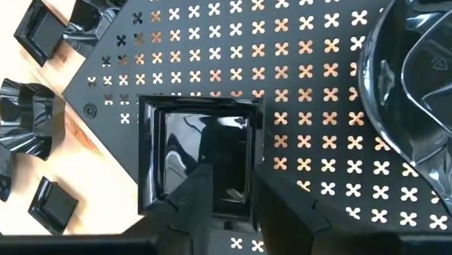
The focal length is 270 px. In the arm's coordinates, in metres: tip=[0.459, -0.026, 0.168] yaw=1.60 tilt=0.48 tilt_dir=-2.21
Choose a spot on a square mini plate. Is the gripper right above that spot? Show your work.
Square mini plate: at (198, 158)
Going straight down, the gripper lands at: (252, 162)
Gap right in the picture ~ -0.029 m
Gap up in the picture ~ 0.000 m
Picture right, in the arm's axes = (cos(yaw), sin(yaw)) = (cos(1.60), sin(1.60)) = (-0.029, 1.000)
Picture up, in the arm's axes = (-sin(yaw), cos(yaw)) = (-1.000, -0.029)
Move = gap right * picture right + gap up * picture up = -0.029 * (-0.029, 1.000) + 0.000 * (-1.000, -0.029) = (0.001, -0.029) m
Target = tip + move = (0.459, -0.026) + (0.001, -0.029) = (0.460, -0.055) m
Distance to move = sqrt(0.001**2 + (-0.029)**2) = 0.029 m
Lined up (within 0.02 m)? 0.029 >= 0.02, so no
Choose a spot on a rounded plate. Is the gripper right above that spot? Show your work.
Rounded plate: at (428, 94)
Going straight down, the gripper lands at: (252, 162)
Gap right in the picture ~ 0.072 m
Gap up in the picture ~ 0.032 m
Picture right, in the arm's axes = (cos(yaw), sin(yaw)) = (cos(1.60), sin(1.60)) = (-0.029, 1.000)
Picture up, in the arm's axes = (-sin(yaw), cos(yaw)) = (-1.000, -0.029)
Move = gap right * picture right + gap up * picture up = 0.072 * (-0.029, 1.000) + 0.032 * (-1.000, -0.029) = (-0.034, 0.071) m
Target = tip + move = (0.459, -0.026) + (-0.034, 0.071) = (0.425, 0.045) m
Distance to move = sqrt((-0.034)**2 + 0.071**2) = 0.079 m
Lined up (within 0.02 m)? 0.079 >= 0.02, so no
